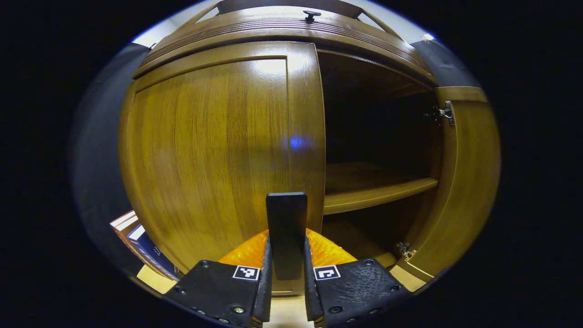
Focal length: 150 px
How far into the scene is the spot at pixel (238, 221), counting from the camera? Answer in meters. 0.140 m
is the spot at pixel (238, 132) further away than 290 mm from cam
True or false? false
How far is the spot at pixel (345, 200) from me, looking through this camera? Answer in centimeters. 15.2 cm
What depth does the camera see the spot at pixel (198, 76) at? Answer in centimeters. 9.8 cm
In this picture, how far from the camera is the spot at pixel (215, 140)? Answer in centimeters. 11.9 cm
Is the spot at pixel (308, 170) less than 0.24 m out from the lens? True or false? true
